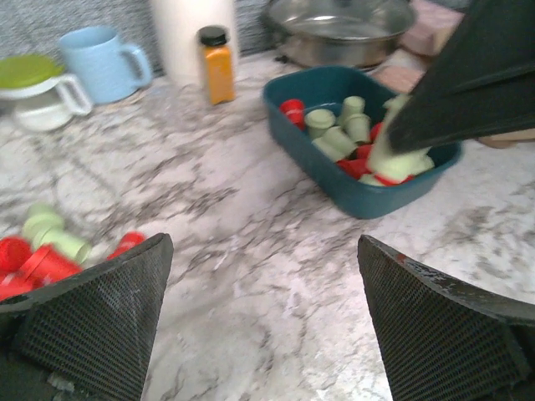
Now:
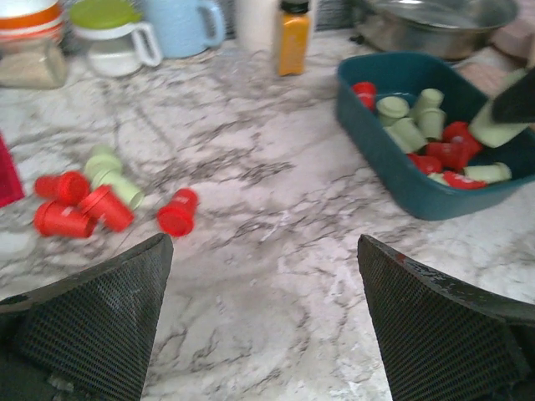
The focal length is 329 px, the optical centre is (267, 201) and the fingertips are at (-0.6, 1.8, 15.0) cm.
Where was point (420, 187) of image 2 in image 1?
[355, 190]
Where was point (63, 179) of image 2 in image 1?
[0, 246]
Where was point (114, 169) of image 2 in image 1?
[54, 226]
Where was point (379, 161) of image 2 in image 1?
[315, 172]
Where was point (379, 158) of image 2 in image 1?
[314, 169]
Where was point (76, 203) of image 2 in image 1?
[16, 269]
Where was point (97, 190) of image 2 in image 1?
[38, 251]
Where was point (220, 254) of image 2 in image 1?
[175, 290]
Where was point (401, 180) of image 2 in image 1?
[337, 186]
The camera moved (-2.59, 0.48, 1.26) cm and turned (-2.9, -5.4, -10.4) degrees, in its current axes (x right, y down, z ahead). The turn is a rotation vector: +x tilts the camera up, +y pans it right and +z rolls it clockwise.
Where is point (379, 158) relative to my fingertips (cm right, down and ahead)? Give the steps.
Same point in image 1: (314, 169)
Lens distortion: small
With the camera's turn undone = (314, 169) rotated by (2.9, 5.4, 10.4) degrees = (353, 164)
Shift in x = 353 - 379 = -26 px
Pixels from centre = 353 - 267 = 86 px
Depth = (focal length * move right - pixels from centre * move ahead) / shift = (329 * (-2.59) - 86 * 1.26) / (-26) = (-852.11 - 108.36) / (-26) = -960.47 / (-26) = 36.9 cm
Right of the camera: about 12.7 cm
Down from the camera: about -4.9 cm
From the fingertips = (right, down, depth) - fingertips = (12.7, -4.9, 36.9) - (-0.6, 1.8, 15.0) = (13.3, -6.7, 21.9) cm
Between the fingers? no
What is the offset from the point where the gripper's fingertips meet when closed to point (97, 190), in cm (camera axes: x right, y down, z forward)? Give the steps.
Same point in image 1: (38, 251)
Lens distortion: small, but the shift is too small to rely on once the turn is undone
Depth: about 29.2 cm
Right of the camera = (x - centre x) * depth / focal length = (97 - 267) * 29.2 / 329 = -15.1 cm
Down from the camera = (y - centre y) * depth / focal length = (190 - 201) * 29.2 / 329 = -1.0 cm
From the fingertips = (right, down, depth) - fingertips = (-15.1, -1.0, 29.2) - (-0.6, 1.8, 15.0) = (-14.5, -2.8, 14.2) cm
Between the fingers? no
